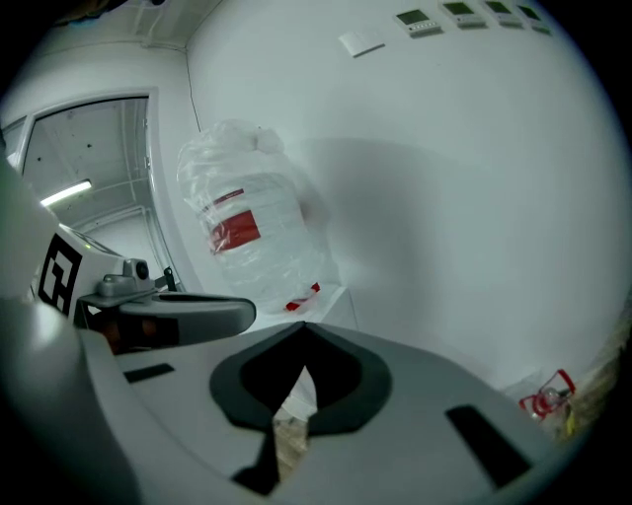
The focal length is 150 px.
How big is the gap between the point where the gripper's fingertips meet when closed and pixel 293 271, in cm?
19.6

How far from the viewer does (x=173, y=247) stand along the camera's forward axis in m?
0.595

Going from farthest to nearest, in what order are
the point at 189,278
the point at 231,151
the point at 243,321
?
the point at 189,278 > the point at 231,151 > the point at 243,321

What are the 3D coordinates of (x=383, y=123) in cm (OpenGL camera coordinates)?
(14.1, 25.7, -22.7)

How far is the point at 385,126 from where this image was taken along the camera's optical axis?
22.8 cm

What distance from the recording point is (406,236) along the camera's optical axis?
291 mm

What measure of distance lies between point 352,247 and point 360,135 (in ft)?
0.855

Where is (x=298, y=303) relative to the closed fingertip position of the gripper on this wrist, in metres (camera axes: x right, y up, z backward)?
(-0.025, -0.061, -0.216)

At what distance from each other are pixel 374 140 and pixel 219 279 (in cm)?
87.1

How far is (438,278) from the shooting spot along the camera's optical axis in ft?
0.904

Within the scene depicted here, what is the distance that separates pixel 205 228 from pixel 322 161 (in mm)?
303

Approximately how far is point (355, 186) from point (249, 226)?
0.787 feet

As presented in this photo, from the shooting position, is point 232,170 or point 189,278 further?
point 189,278

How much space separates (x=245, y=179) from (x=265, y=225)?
9.2 centimetres

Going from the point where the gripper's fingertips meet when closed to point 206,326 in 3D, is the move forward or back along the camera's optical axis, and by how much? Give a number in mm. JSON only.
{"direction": "back", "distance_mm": 23}

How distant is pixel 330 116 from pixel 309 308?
17.60 inches

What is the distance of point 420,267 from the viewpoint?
0.294 meters

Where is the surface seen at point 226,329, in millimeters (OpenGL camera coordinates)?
(-64, -58, -95)

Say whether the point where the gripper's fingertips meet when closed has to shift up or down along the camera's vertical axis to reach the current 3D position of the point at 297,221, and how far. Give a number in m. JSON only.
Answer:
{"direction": "up", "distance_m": 0.117}

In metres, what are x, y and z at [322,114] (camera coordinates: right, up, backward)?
(0.022, 0.327, -0.281)

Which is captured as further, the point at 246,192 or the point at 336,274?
the point at 336,274

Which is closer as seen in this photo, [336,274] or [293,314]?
[293,314]

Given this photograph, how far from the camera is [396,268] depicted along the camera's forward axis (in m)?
0.328

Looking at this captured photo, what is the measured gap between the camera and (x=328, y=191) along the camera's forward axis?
0.356m

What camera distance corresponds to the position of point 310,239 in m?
0.337

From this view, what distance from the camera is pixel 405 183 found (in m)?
0.254

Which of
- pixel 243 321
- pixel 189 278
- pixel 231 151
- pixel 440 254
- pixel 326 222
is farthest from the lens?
pixel 189 278
